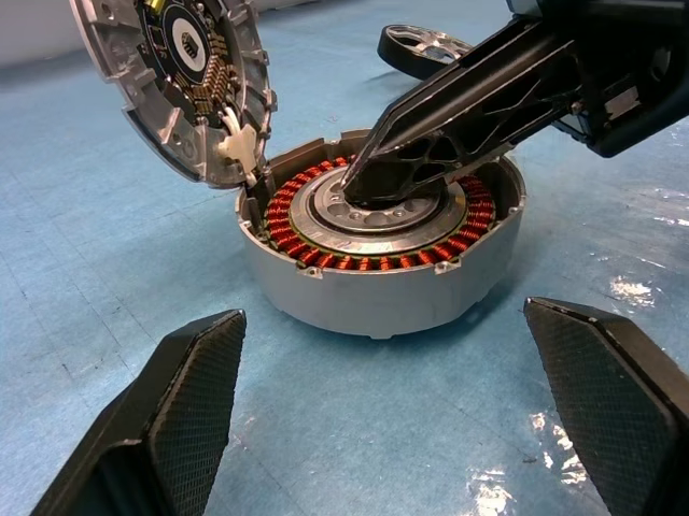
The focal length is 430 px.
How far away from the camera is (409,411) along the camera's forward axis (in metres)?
0.118

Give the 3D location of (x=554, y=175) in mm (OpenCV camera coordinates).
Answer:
(101, -42, 204)

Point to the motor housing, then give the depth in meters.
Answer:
(377, 275), 0.110 meters

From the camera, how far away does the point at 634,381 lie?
0.215ft

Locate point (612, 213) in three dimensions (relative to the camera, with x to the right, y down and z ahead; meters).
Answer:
(0.114, -0.021, 0.180)

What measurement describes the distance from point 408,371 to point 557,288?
6.4cm

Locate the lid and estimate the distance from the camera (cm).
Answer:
(178,81), 12.8 cm

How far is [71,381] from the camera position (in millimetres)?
135

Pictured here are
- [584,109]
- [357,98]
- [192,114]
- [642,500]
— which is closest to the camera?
[642,500]

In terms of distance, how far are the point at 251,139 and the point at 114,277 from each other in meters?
0.081

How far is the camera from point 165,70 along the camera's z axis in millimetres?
122

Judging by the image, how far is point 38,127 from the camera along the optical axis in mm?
316

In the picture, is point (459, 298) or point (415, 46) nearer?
point (459, 298)

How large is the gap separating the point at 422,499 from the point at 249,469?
0.044 metres

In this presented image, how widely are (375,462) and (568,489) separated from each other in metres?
0.046

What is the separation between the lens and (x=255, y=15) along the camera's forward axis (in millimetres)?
162

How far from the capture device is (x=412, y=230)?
132mm

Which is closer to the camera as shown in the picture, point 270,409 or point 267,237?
point 270,409

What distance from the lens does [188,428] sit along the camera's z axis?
0.072 m
